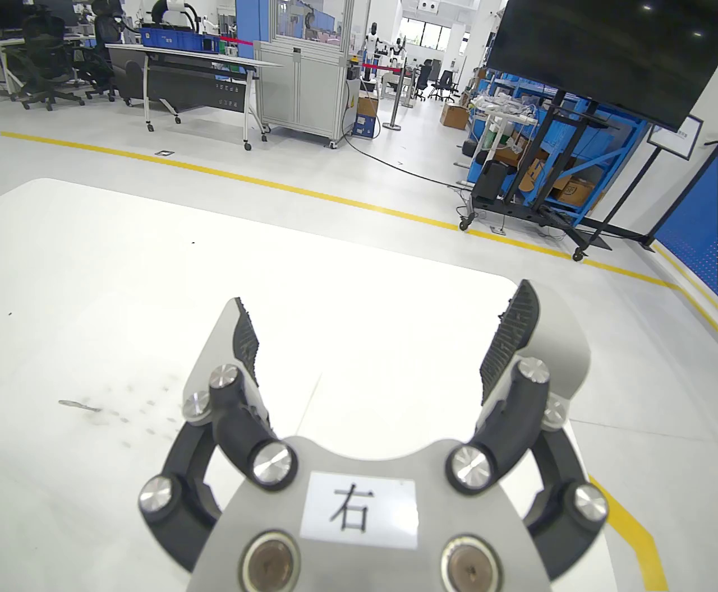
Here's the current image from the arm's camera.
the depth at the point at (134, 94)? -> 315 centimeters
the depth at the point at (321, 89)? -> 281 centimeters
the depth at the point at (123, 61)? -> 294 centimeters
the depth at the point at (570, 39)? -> 145 centimeters
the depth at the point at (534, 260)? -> 201 centimeters
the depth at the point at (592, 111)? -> 170 centimeters
